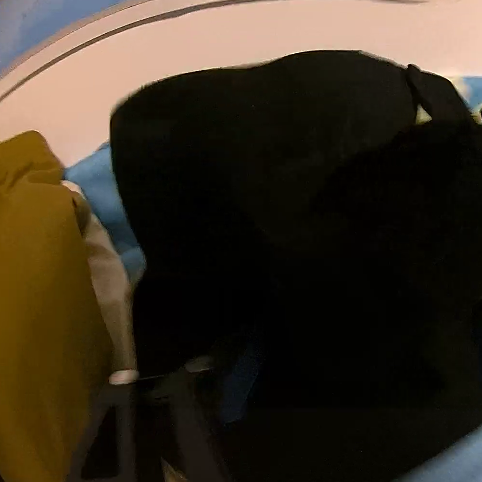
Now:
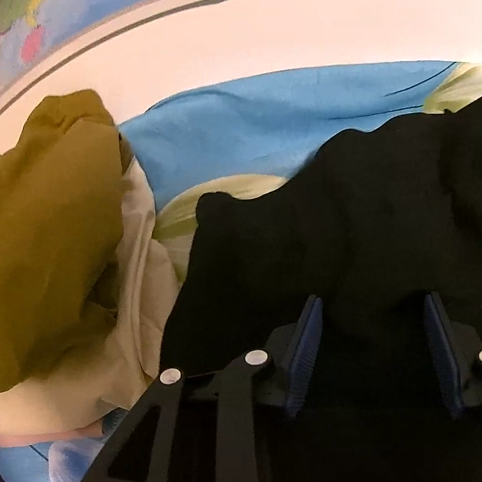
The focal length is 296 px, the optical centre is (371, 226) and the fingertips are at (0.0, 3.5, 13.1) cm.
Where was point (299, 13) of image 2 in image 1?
[268, 28]
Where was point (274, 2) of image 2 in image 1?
[240, 15]
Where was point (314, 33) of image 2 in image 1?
[283, 50]
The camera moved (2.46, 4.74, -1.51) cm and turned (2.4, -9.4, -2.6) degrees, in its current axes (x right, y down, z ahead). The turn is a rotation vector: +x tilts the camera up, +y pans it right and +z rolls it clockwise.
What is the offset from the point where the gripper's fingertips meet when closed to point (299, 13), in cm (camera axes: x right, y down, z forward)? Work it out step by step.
In image 1: (268, 28)
Lens distortion: too large to triangulate
Depth by eye ≈ 21.7 cm
Right of the camera ≈ -6.6 cm
Down from the camera ≈ -19.7 cm
Offset = (right, down, depth) - fingertips = (-6.6, -19.7, 21.7) - (0.0, 3.5, 13.1) = (-6.6, -23.2, 8.6) cm
Between the fingers? no
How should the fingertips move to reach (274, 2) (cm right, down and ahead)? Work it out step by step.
In image 1: (240, 15)
Lens distortion: too large to triangulate
Depth by eye ≈ 19.7 cm
Right of the camera ≈ -8.6 cm
Down from the camera ≈ -19.9 cm
Offset = (right, down, depth) - fingertips = (-8.6, -19.9, 19.7) - (0.0, 3.5, 13.1) = (-8.6, -23.4, 6.6) cm
Between the fingers? no
